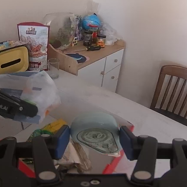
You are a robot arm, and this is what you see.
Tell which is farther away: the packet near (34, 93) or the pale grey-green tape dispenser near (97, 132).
The packet lies farther out.
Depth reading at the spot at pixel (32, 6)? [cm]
Looks like 77.3 centimeters.
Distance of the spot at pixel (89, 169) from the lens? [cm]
Its depth is about 31.1 centimeters.
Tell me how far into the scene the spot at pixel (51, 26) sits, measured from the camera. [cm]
I'd say 84.2 centimeters.
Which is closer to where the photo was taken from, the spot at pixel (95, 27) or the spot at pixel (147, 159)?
Should be the spot at pixel (147, 159).
